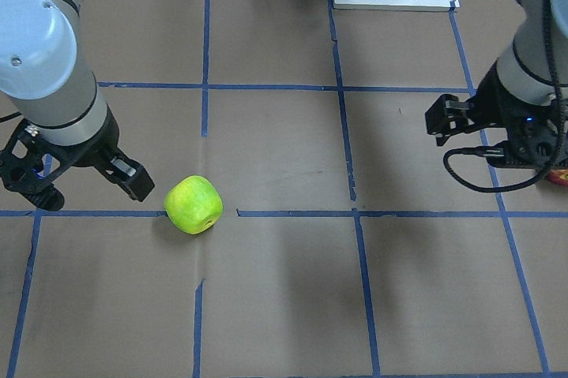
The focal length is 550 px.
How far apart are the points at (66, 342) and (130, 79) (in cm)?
44.3
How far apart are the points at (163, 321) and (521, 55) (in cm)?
56.6
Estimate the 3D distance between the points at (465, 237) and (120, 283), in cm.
53.0
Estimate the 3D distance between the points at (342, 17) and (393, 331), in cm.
57.6
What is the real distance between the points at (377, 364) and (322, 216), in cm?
22.3
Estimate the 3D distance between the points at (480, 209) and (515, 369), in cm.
23.5
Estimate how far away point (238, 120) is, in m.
0.942
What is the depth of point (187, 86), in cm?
97.4
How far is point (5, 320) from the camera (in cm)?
76.2
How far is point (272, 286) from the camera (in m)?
0.802
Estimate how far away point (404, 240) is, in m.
0.844
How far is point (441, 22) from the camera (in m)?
1.077
